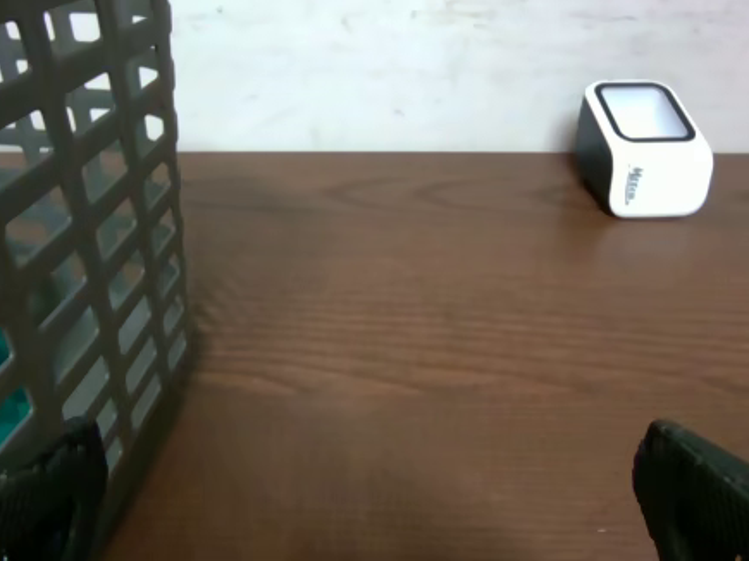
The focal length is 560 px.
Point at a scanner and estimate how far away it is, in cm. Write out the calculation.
Pixel: (643, 148)
Edges: (572, 149), (710, 149)
Size in the image = 710 - 572 = 138 px
Real size ≈ 12.0 cm
Distance from the camera = focal length * real size / size in the image = 560 * 12.0 / 138 = 48.7 cm
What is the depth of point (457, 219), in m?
0.489
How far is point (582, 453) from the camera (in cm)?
28.6
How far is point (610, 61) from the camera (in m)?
0.563
